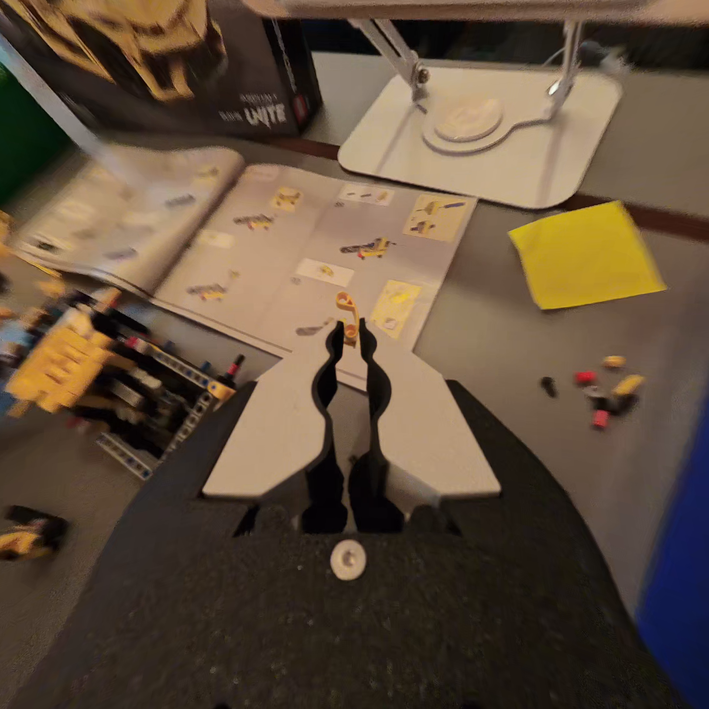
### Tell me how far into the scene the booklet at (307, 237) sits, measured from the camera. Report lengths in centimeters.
approx. 28.2 centimeters

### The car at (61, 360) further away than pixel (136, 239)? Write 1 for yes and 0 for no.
0

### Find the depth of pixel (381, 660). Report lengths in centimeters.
approx. 4.0 centimeters

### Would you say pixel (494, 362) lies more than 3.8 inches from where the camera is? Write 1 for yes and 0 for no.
1

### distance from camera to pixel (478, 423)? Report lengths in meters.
approx. 0.080 meters

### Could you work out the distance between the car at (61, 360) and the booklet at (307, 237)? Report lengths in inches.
approx. 8.2 inches

